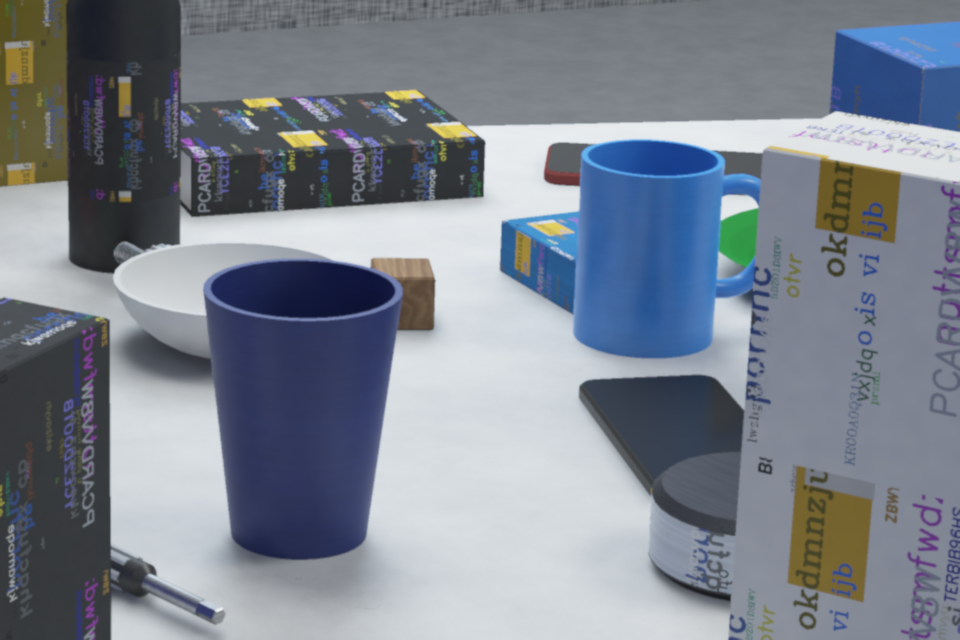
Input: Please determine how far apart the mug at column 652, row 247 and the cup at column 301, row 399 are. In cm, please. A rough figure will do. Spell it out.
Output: thirty-one centimetres
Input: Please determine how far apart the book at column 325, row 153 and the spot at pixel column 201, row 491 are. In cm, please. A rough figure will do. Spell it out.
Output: forty-four centimetres
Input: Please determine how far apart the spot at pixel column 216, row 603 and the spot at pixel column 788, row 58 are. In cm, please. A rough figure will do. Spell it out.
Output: three hundred ninety-one centimetres
